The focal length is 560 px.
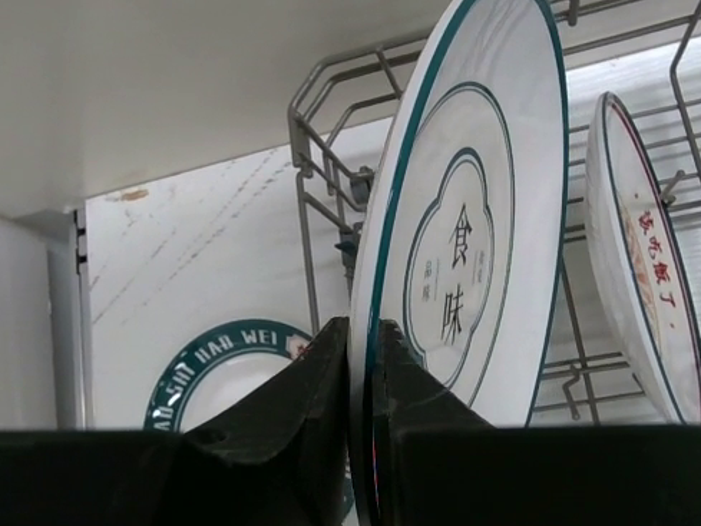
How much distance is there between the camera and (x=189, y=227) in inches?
21.23

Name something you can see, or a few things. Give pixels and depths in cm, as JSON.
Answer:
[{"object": "teal-rimmed plate", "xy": [228, 354], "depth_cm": 50.0}]

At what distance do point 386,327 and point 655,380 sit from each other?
181mm

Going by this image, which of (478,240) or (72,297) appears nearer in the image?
(478,240)

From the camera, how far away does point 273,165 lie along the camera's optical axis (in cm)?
52.4

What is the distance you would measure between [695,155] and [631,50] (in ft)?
0.327

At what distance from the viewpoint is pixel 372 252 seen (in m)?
0.114

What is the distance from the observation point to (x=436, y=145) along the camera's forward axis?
0.176 meters

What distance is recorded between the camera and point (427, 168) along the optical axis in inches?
6.84

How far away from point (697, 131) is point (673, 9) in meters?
0.100

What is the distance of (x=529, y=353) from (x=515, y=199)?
3.20 inches

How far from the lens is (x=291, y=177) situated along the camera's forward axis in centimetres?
51.7

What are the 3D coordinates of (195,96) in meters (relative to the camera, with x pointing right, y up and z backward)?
(-0.114, 0.123, -0.422)

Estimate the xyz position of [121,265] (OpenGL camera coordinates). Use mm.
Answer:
(-221, -3, -555)

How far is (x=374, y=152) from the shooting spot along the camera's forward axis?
49.5 cm

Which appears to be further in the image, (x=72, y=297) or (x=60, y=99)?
(x=72, y=297)

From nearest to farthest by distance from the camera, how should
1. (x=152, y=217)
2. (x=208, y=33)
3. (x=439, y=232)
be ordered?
(x=439, y=232) < (x=208, y=33) < (x=152, y=217)

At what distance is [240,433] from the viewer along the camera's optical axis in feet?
0.247
